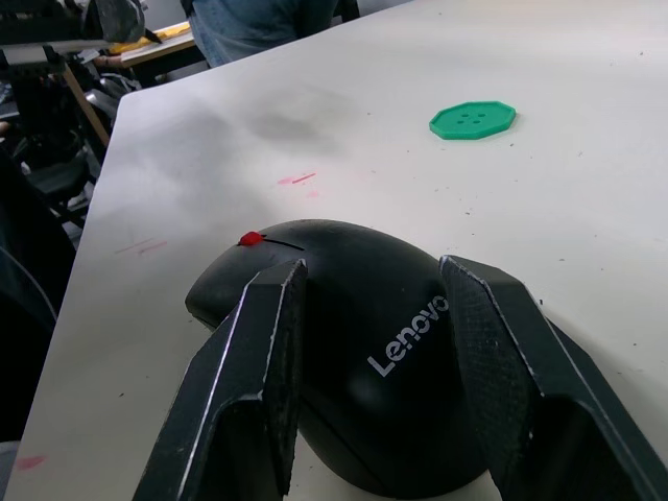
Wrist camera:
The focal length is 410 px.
How far back is the surface at (117, 193) relative to the surface at (347, 229), as seen by the camera? In millimeters, please.
208
I'd like to know the distance between the surface at (117, 193) and the surface at (287, 474). In millimeters, please.
323
If I'm looking through this camera, how far away is the surface at (287, 474)? In millimeters, please.
68
Checking: how far is the surface at (472, 265) from my camera right now? In millimeters, please.
86
Find the depth of the surface at (198, 145). In millimeters, please.
377
What's the z-distance of the surface at (364, 381) from the camera? In millimeters, please.
92
